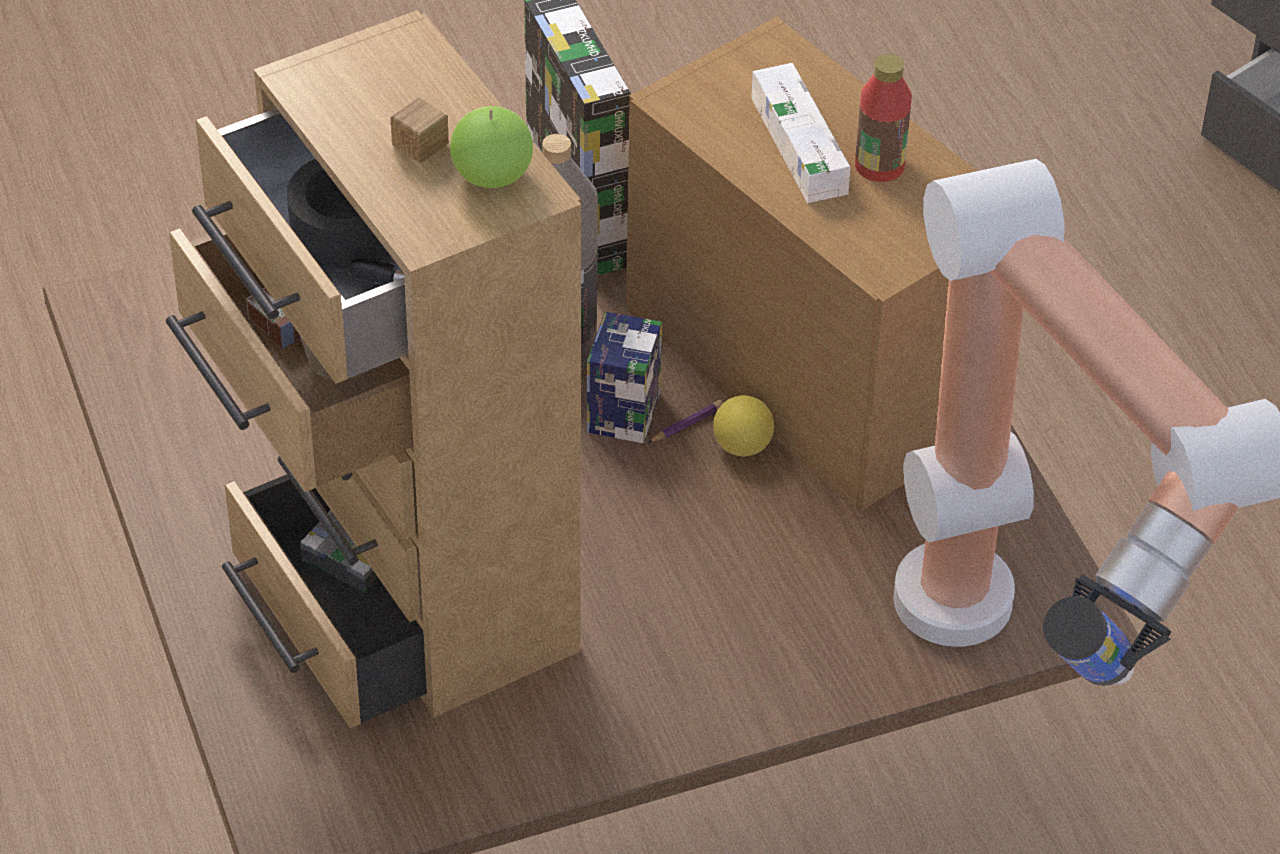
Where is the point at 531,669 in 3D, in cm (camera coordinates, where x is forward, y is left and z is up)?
(335.7, 11.2, -25.1)

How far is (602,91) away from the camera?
357.5 cm

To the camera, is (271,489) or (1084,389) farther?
(1084,389)

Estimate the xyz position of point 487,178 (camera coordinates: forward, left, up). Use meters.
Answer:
(2.893, 0.136, 0.222)

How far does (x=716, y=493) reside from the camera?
3.54 m

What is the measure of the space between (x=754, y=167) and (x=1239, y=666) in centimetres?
133.8

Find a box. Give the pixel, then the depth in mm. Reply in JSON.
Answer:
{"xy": [624, 377], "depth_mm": 3514}

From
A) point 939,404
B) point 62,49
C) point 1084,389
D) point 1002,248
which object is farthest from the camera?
point 62,49

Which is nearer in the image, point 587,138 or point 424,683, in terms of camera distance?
point 424,683

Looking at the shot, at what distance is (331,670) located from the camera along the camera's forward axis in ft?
10.73

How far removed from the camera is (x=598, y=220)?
369.8 centimetres

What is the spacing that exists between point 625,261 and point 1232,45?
1855 millimetres

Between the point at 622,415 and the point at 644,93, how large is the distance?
1.159 ft

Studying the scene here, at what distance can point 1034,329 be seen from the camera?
4.83 metres

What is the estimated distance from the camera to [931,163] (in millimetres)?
3430

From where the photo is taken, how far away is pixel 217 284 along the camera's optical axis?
3038 mm

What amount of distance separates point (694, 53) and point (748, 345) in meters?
1.78

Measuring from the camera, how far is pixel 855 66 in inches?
205.89
